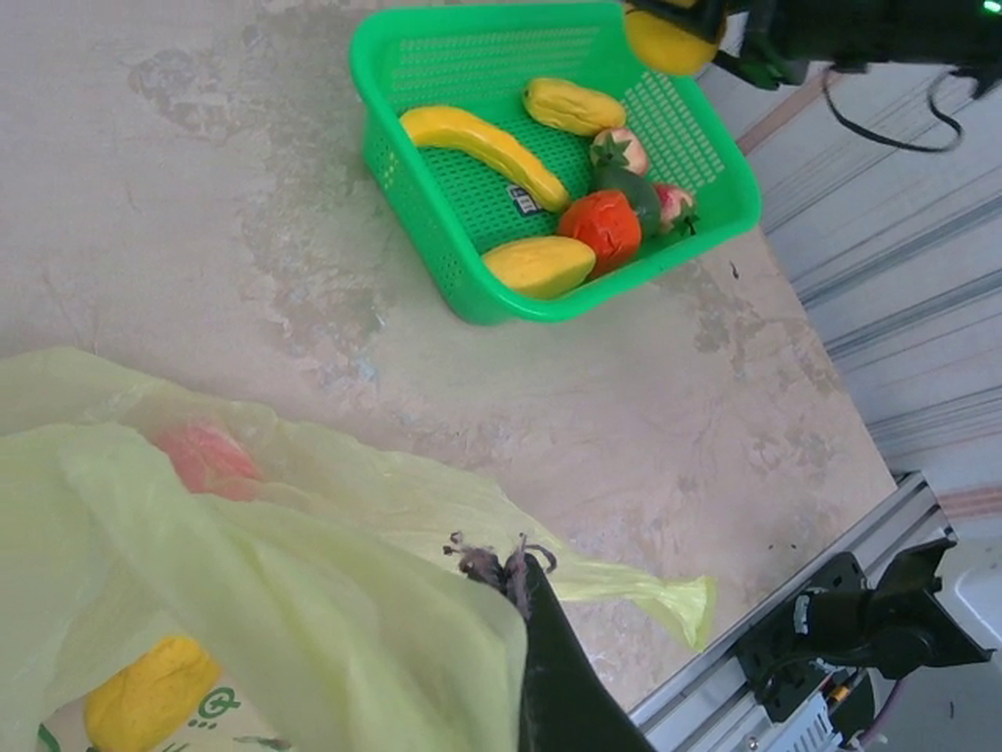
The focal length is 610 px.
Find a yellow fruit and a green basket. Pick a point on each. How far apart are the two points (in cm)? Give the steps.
Yellow fruit: at (432, 126), depth ≈ 51.4 cm
Green basket: at (467, 55), depth ≈ 51.8 cm
Offset in the image plane ≈ 6.9 cm
Depth offset = 51.8 - 51.4 = 0.4 cm
Distance = √(offset in the image plane² + depth offset²) = √(6.9² + 0.4²) = 6.9 cm
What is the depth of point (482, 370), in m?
0.491
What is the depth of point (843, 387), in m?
0.730
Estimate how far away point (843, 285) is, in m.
0.767
